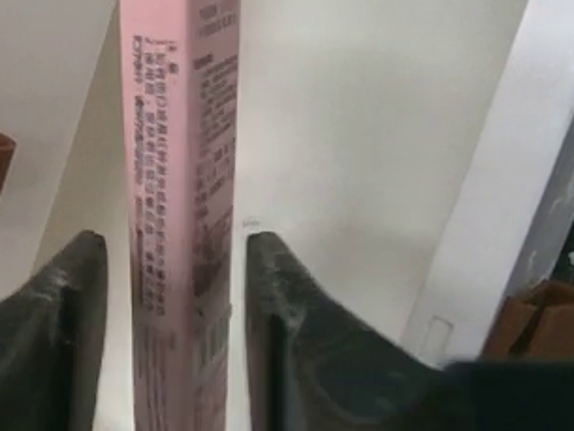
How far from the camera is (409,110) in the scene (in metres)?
0.21

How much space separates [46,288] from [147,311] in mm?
28

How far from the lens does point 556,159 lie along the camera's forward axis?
0.475 feet

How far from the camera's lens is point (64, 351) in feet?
0.33

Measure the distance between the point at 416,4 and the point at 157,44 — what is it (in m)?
0.12

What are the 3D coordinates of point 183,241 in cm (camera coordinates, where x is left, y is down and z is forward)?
(1.6, 0.4, 12.7)

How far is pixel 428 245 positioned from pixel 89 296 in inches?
4.60

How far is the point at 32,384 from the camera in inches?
3.35

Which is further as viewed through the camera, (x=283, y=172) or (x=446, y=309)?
(x=283, y=172)

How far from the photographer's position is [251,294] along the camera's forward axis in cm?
11.9

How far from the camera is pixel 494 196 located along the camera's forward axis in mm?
149

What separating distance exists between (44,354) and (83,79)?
10.1cm

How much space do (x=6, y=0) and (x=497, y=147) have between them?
0.10 meters

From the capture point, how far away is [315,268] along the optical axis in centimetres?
22.9

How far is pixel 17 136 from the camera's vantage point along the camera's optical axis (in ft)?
0.56

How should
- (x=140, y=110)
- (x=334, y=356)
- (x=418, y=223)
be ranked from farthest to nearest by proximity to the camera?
(x=418, y=223), (x=140, y=110), (x=334, y=356)

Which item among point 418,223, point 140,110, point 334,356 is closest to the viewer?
point 334,356

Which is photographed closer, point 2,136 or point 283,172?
point 2,136

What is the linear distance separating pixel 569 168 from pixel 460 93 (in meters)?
0.06

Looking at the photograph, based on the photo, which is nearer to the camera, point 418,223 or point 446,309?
point 446,309

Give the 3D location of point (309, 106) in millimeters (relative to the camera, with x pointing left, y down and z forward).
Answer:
(-6, -31, 227)

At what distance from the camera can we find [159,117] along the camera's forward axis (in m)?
0.12

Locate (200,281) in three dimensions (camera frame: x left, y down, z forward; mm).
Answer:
(14, 11, 133)
